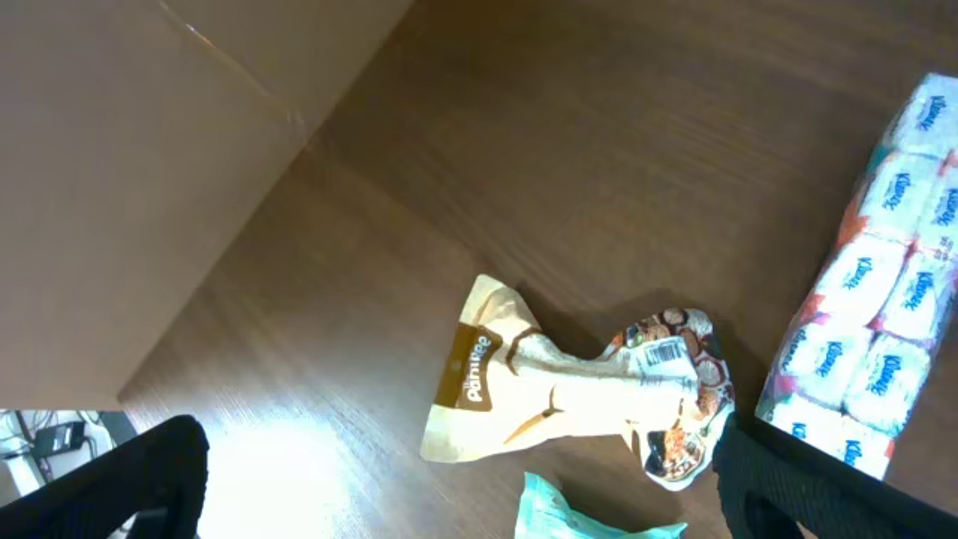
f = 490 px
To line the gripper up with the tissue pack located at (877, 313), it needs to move 9.0 in right.
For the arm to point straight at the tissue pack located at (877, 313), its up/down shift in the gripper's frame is 2.8 in down.
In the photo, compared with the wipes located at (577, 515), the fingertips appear higher.
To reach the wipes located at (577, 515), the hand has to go right.
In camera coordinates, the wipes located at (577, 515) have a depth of 13.3 in.
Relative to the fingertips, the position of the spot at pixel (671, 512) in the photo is lower.
